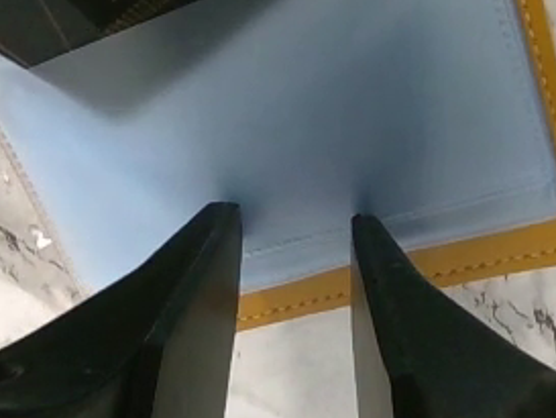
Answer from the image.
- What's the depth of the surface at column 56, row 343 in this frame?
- 8.7 cm
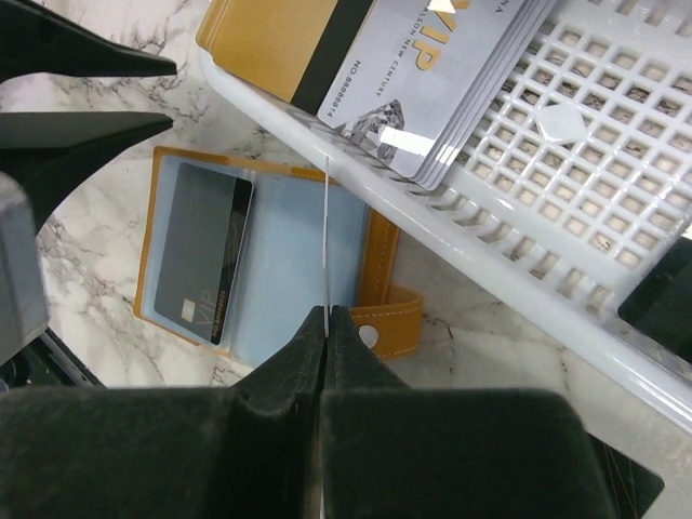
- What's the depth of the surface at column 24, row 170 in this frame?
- 14.3 cm
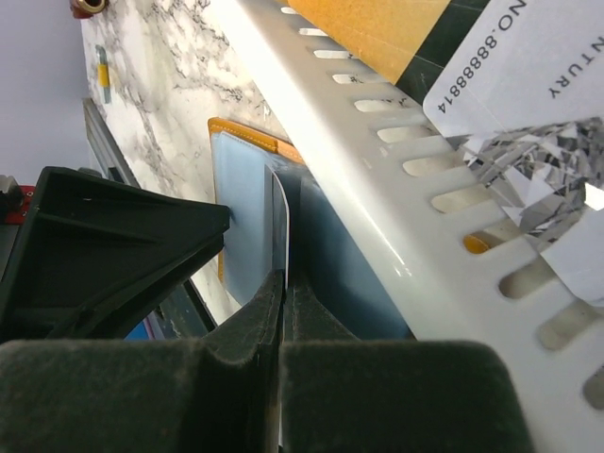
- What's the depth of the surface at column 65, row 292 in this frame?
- 14.2 cm
